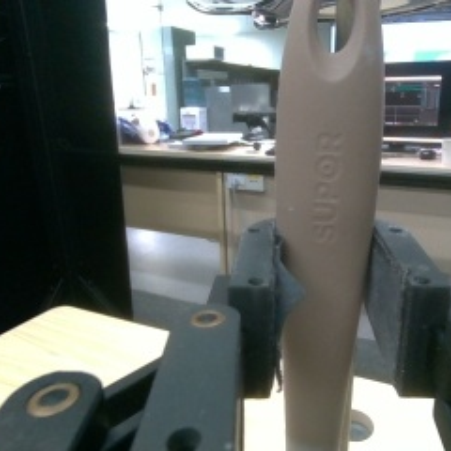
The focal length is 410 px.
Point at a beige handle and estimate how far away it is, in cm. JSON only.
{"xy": [331, 81], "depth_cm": 8.4}
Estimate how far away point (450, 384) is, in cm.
7.3
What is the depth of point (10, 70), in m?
1.260
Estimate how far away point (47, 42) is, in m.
1.276
